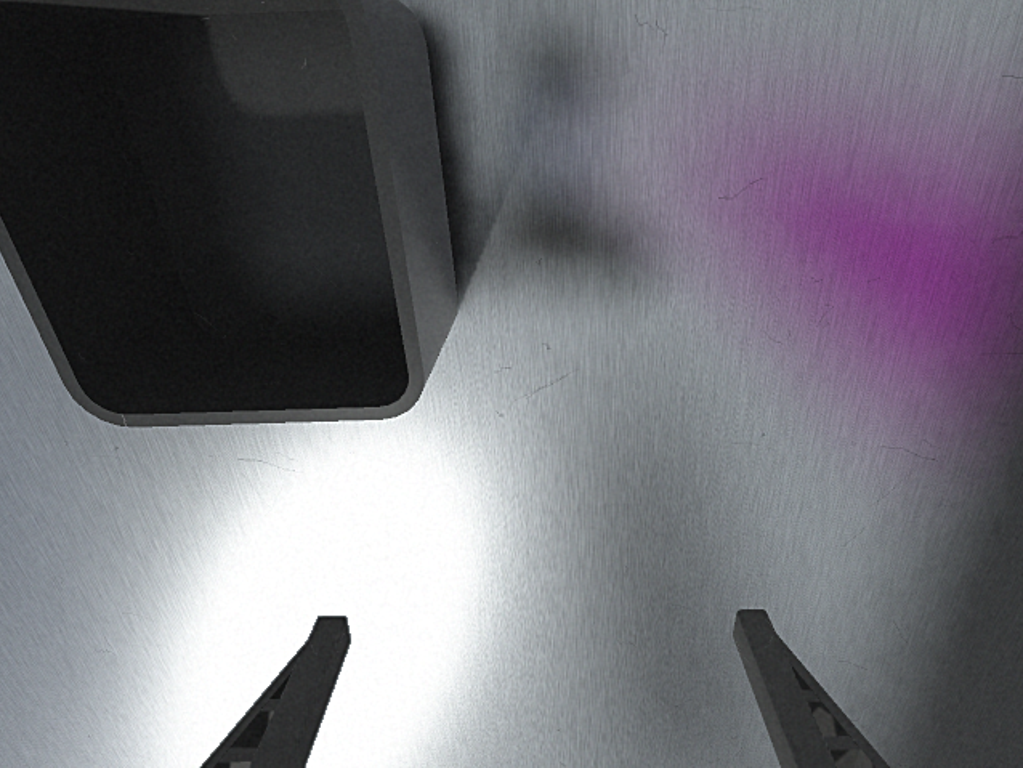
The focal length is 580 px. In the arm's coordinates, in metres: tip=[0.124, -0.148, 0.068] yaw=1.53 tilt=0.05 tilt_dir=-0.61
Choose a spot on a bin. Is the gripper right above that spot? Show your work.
Bin: pixel (206, 196)
Going straight down, the gripper lands at: (551, 385)
Gap right in the image ≈ -0.116 m
Gap up in the image ≈ 0.071 m
Image right, in the arm's axes = (cos(yaw), sin(yaw)) = (cos(1.53), sin(1.53)) = (0.041, 0.999)
Image up, in the arm's axes = (-sin(yaw), cos(yaw)) = (-0.999, 0.041)
Move = gap right × image right + gap up × image up = -0.116 × (0.041, 0.999) + 0.071 × (-0.999, 0.041) = (-0.076, -0.113) m
Goal = tip + move = (0.124, -0.148) + (-0.076, -0.113) = (0.048, -0.261) m
Distance to move = √((-0.076)² + (-0.113)²) = 0.136 m
Lined up (within 0.02 m)? 0.136 ≥ 0.02, so no
